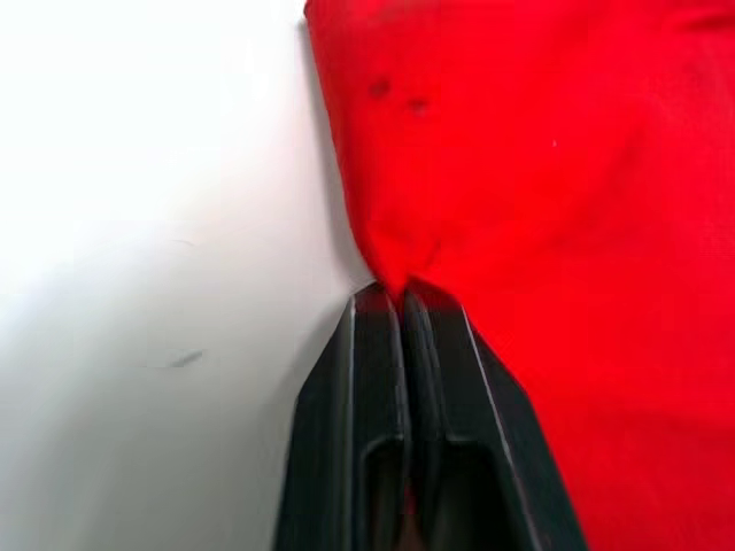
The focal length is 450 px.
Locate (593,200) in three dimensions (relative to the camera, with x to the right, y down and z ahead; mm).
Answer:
(59, -19, 116)

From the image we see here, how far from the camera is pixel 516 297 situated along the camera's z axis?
102mm

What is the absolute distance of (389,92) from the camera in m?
0.12

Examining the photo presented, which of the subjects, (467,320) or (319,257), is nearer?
(467,320)

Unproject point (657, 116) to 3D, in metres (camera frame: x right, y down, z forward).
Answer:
(0.086, -0.047, 0.131)

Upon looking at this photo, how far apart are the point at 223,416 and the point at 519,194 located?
0.09 metres

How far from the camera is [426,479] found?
0.196 feet

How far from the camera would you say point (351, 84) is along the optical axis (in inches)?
4.61

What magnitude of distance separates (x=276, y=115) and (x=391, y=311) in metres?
0.07

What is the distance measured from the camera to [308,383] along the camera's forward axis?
6.5 cm

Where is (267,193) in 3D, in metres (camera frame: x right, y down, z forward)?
(-0.025, -0.020, 0.111)

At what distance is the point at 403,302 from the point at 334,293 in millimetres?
19

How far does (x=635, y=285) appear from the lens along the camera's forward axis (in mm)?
109

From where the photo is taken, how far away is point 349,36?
4.78 inches

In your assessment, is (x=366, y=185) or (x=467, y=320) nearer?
(x=467, y=320)

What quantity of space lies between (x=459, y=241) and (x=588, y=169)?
0.05m

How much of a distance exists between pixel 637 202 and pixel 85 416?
0.14m

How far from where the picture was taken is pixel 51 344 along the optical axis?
0.09m

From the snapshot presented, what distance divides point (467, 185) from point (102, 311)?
8.8 cm

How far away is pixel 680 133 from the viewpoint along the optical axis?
0.428ft
